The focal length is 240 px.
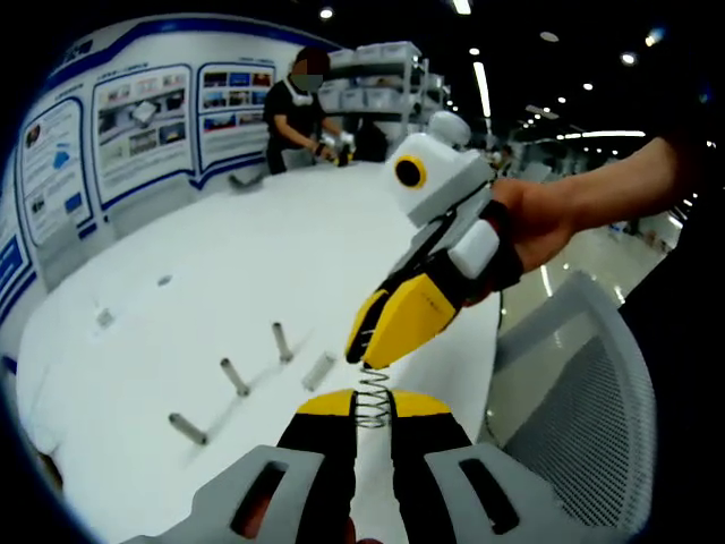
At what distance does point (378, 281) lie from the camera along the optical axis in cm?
41.2

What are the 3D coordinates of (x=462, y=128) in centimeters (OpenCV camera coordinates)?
(7.5, -11.6, 15.0)

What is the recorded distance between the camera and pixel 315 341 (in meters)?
0.297

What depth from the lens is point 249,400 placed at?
0.217m

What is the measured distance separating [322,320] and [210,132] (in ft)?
7.466

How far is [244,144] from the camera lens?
75.89 inches

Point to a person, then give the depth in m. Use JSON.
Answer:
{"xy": [297, 108], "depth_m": 1.192}

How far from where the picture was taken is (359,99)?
2.015 metres

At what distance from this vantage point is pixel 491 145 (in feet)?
15.788

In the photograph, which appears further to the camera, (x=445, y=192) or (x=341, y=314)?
(x=341, y=314)

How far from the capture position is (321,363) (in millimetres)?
258

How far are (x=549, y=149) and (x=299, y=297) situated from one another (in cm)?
682.9

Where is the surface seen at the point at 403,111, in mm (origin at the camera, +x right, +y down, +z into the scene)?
(331, -1475, 1753)

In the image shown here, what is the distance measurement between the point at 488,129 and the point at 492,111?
0.524m

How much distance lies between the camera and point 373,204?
0.767 meters

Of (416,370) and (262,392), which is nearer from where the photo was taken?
(262,392)

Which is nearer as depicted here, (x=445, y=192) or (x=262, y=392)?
(x=445, y=192)

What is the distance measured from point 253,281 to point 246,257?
95mm
